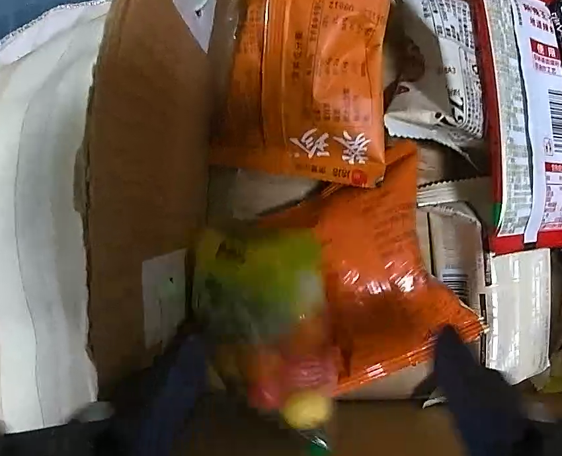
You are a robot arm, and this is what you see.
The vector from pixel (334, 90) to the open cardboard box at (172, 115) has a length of 5.6 cm.
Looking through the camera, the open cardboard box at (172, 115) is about 12.3 cm away.
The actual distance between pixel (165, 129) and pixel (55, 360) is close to 15.0 cm.
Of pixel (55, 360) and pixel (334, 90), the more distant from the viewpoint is pixel (55, 360).
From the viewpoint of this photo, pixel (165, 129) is 12.0 cm away.
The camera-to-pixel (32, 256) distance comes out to 18.1 cm.
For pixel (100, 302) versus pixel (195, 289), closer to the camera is pixel (100, 302).
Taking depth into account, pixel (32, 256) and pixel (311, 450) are 16.1 cm apart.
